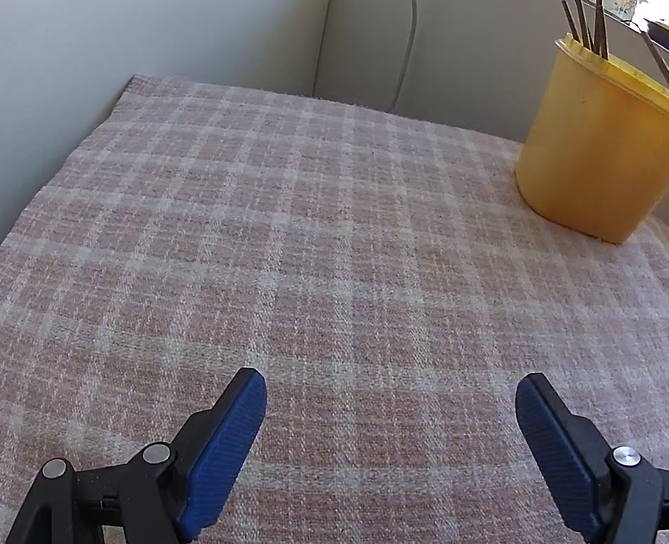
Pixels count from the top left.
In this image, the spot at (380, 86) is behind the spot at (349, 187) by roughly 26.4 centimeters.
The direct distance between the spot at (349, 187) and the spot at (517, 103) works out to 32.2 centimeters.
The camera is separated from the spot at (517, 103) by 43.2 centimeters.
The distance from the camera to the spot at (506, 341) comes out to 19.5 centimeters.
